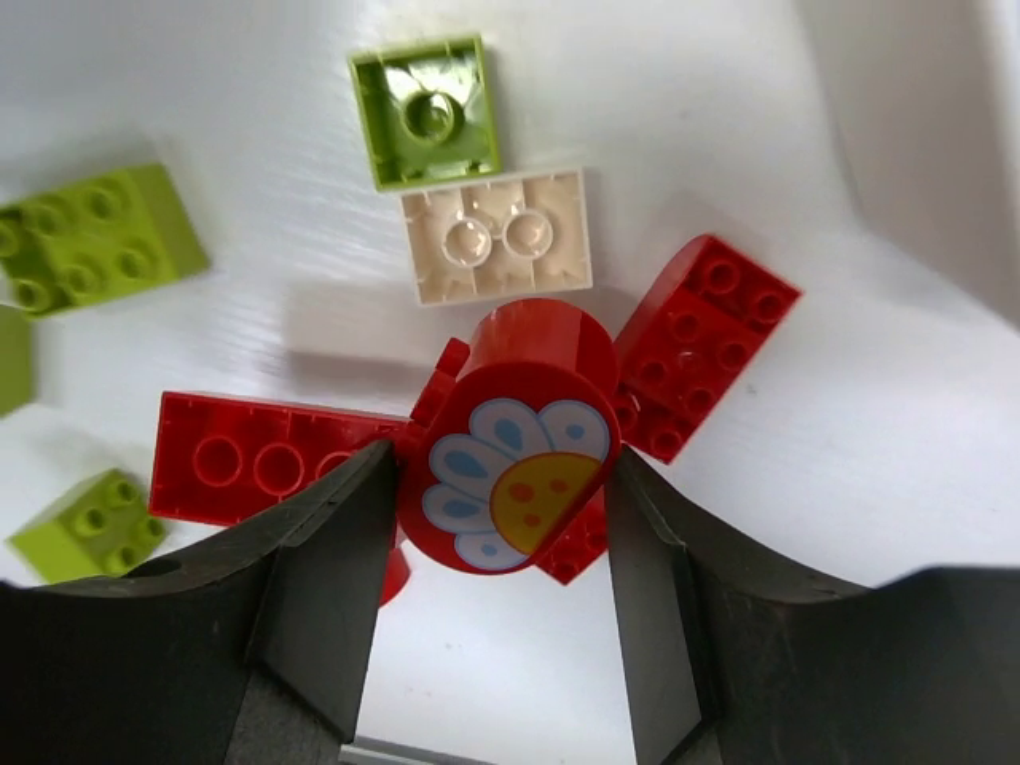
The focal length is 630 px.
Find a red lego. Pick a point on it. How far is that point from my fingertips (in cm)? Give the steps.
Where the fingertips would meet: pixel (499, 458), depth ~ 14.9 cm
Red lego: pixel (515, 431), depth ~ 12.5 cm
Forward = object depth - fingertip depth = 12.5 - 14.9 = -2.4 cm
Right of the fingertips ~ 0.4 cm
Down from the fingertips ~ -0.8 cm
Distance = sqrt(forward**2 + right**2 + down**2) = sqrt((-2.4)**2 + 0.4**2 + (-0.8)**2) = 2.6 cm
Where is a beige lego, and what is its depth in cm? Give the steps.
Location: (501, 238)
Opposite edges: (410, 248), (586, 227)
Span in the image = sqrt((586 - 410)**2 + (248 - 227)**2) = 177 px
Real span ~ 4.6 cm
Distance = focal length * real span / span in the image = 630 * 4.6 / 177 = 16.4 cm
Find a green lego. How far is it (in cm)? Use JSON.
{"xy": [423, 94], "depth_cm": 15.0}
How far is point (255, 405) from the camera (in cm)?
15.3
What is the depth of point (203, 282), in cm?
18.9
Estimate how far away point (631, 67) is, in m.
0.165
